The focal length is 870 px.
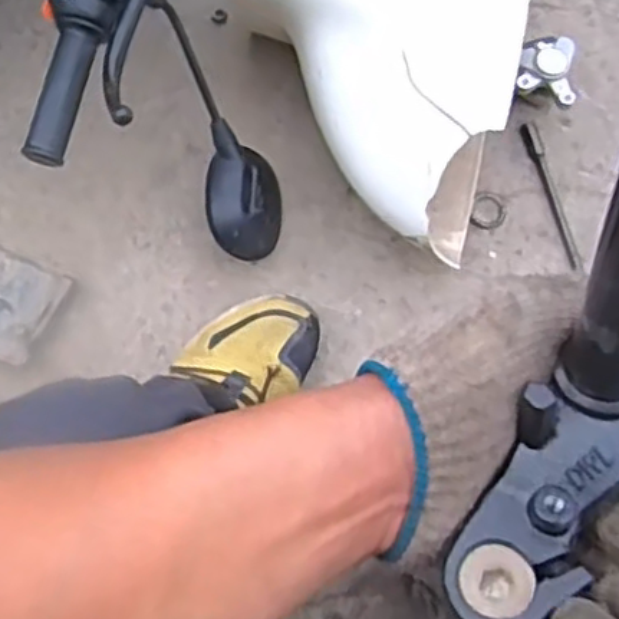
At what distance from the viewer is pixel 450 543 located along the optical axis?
1.025 feet

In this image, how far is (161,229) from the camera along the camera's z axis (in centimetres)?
89.2

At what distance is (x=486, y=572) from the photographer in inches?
12.19

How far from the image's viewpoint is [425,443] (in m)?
0.303

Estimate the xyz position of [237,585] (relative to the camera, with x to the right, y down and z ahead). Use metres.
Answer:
(-0.024, 0.090, 0.297)

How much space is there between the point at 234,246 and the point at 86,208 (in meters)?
0.177

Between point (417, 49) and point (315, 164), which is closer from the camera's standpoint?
point (417, 49)

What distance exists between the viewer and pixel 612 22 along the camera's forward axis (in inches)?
37.94

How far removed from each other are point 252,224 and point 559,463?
55.8 centimetres

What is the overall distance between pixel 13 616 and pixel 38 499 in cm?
3.5

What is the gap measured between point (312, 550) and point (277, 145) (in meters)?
0.657

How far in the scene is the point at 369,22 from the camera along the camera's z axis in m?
0.736

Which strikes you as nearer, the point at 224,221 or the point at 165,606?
the point at 165,606

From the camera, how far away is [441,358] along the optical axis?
0.306 metres

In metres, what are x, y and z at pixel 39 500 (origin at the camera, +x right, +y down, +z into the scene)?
(-0.085, 0.060, 0.279)

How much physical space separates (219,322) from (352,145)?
0.208 meters

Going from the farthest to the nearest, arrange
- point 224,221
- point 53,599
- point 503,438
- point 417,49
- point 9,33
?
point 9,33 > point 224,221 > point 417,49 > point 503,438 > point 53,599

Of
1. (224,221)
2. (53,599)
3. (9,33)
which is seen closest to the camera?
(53,599)

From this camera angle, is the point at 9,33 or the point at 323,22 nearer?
the point at 323,22

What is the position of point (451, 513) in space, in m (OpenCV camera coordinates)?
(0.049, 0.069, 0.311)

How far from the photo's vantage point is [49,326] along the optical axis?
839 mm

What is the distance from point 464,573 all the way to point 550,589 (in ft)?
0.091

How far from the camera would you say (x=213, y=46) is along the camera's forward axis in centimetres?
92.2
